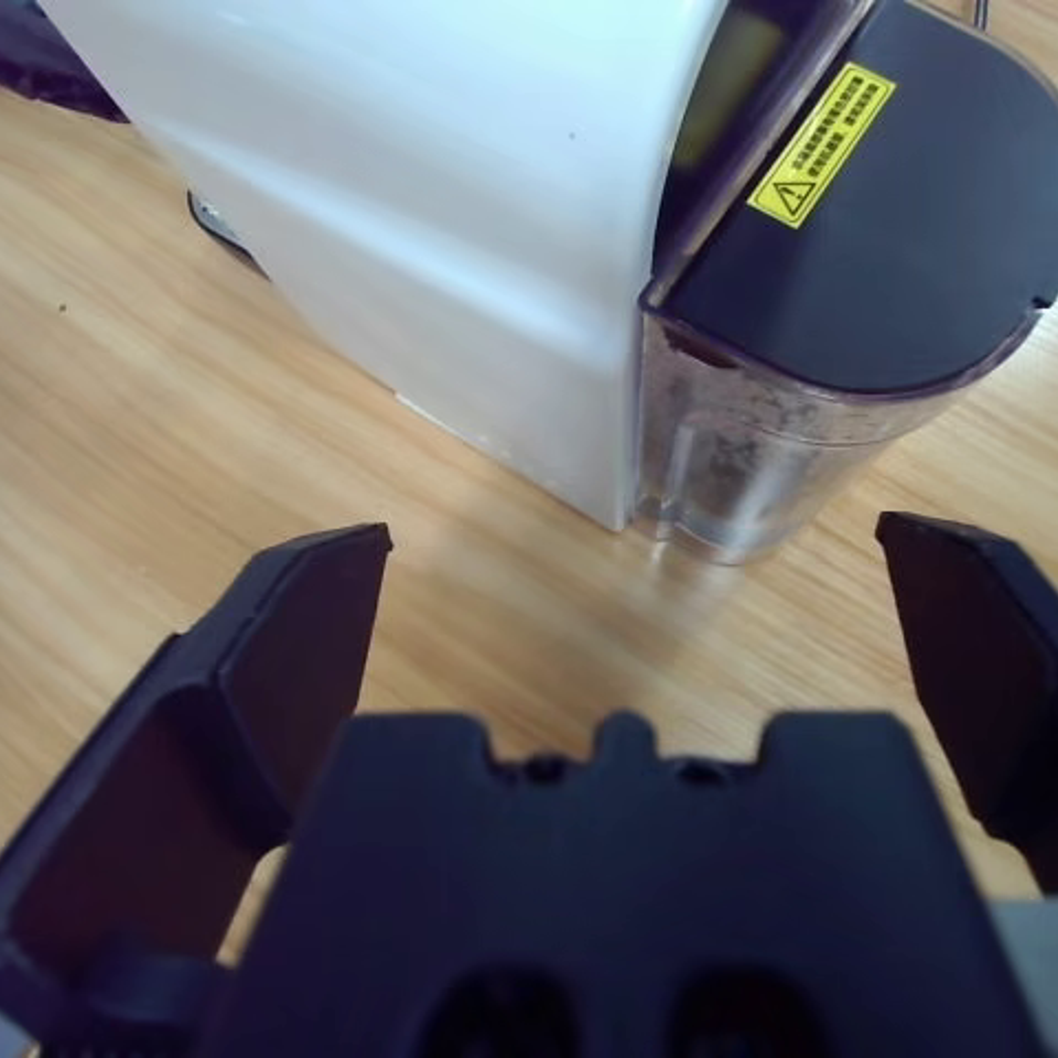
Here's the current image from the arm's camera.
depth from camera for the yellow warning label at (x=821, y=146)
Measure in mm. ~140 millimeters
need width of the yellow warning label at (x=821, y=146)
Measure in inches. ~0.5 inches
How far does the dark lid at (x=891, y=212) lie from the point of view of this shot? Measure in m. ~0.136 meters
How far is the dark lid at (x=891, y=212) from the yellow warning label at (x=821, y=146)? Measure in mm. ~21 millimeters
